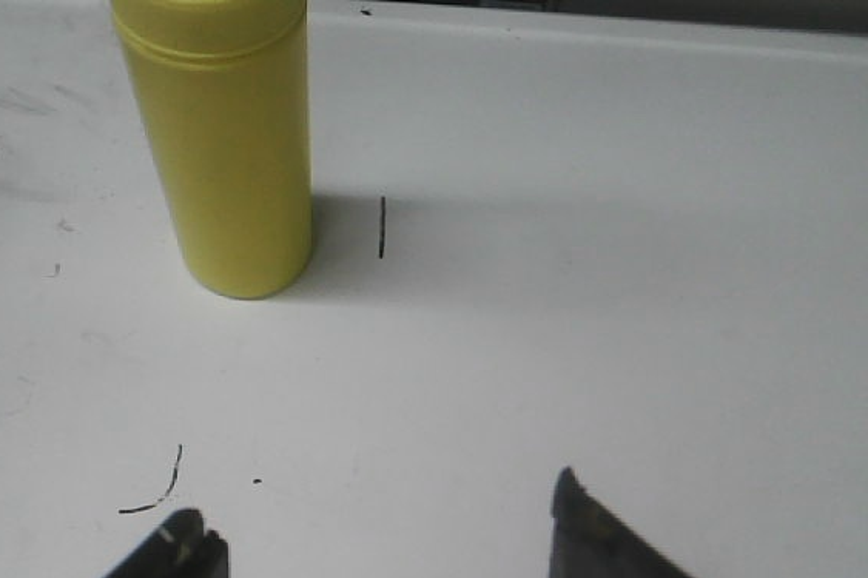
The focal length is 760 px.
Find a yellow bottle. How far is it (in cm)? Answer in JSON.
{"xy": [215, 65], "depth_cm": 23.4}
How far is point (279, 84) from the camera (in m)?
0.252
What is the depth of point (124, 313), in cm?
35.3
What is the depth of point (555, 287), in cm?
37.4
